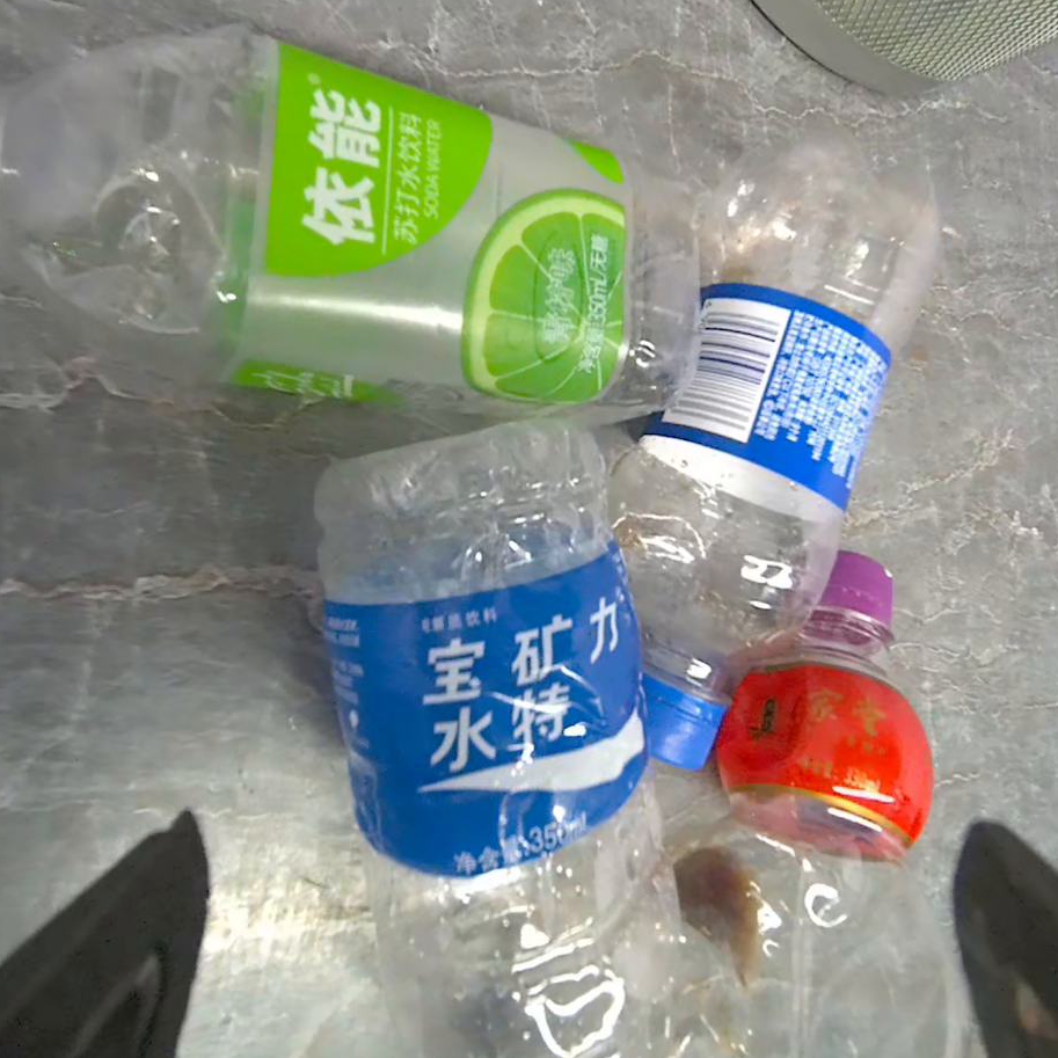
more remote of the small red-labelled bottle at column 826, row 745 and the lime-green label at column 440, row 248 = The small red-labelled bottle
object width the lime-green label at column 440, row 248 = 2.8 in
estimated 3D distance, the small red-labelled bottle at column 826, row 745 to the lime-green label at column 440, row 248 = 6.0 in
